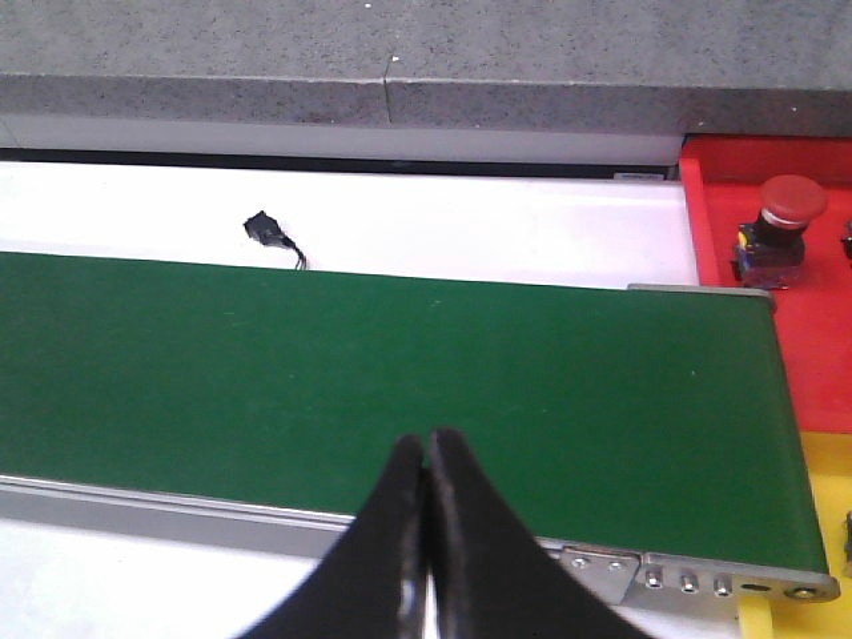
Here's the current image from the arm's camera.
**Question:** Suppose a robot must pull the red button at [794, 199], not push it, so it lines up with the image centre. Which side of the red button at [794, 199] should the gripper hold, right or left?
**Answer:** left

**Question:** From the camera's view, to which side is the gripper displaced from the red button at [794, 199], left or right?
**Answer:** left

**Question:** After a horizontal flip (left swapped with right), which half of the image would the part of the yellow tray at [779, 619] be in, right or left?
**Answer:** left

